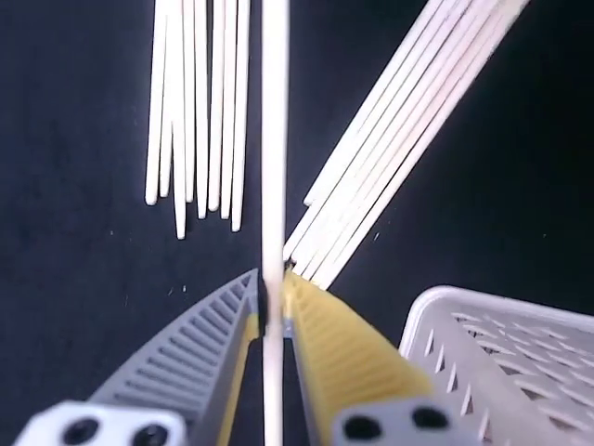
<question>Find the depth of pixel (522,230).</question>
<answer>Roughly 23.3 centimetres.</answer>
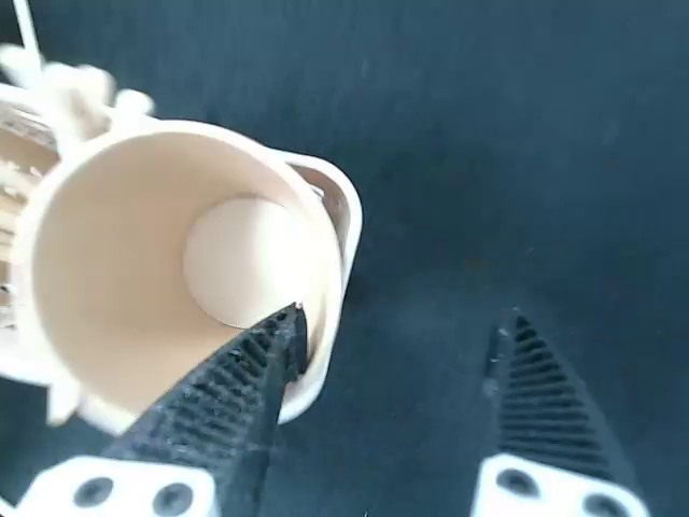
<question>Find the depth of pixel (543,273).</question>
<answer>Roughly 30.4 centimetres.</answer>
